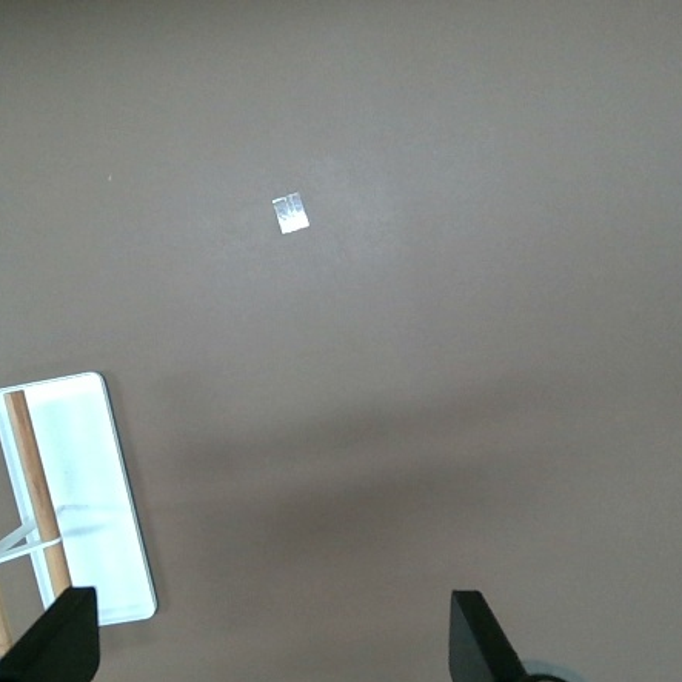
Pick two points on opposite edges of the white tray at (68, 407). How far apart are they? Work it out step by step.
True size ≈ 23.7 cm
Edges: (44, 380), (105, 624)
Size in the image = √((105 - 44)² + (624 - 380)²) = 252 px
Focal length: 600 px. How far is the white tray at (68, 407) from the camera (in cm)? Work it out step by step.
Distance from the camera = focal length · true size / size in the image = 600 · 23.7 / 252 = 56.4 cm
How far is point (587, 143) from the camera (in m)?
0.496
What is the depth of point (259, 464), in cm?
54.1
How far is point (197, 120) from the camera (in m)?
0.505
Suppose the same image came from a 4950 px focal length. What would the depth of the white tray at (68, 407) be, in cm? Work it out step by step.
Distance from the camera = focal length · true size / size in the image = 4950 · 23.7 / 252 = 465.5 cm
